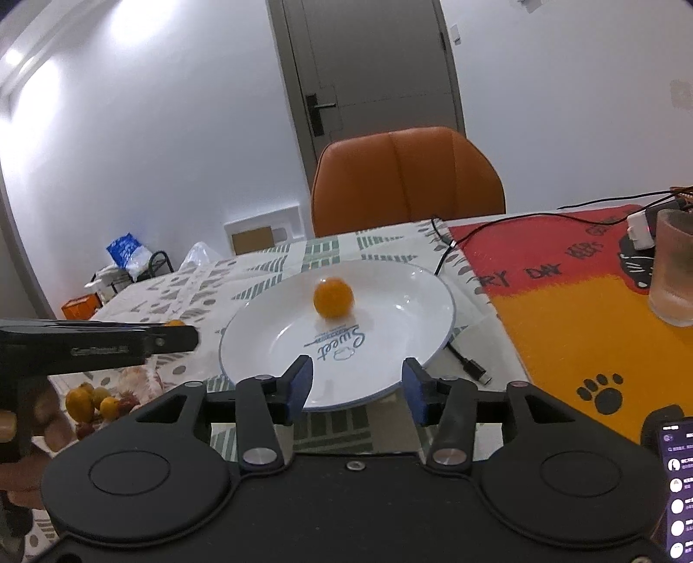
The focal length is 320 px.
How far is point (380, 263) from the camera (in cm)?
34.3
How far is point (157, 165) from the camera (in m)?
1.553
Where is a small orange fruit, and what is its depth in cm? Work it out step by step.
Pixel: (333, 298)
Endpoints: (333, 277), (333, 318)
Apparent size = 318 - 277 = 41 px
True size ≈ 4.1 cm
Depth = focal length · true size / apparent size = 320 · 4.1 / 41 = 32.0 cm
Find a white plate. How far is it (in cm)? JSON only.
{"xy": [403, 315], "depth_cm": 30.1}
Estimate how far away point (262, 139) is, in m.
1.541
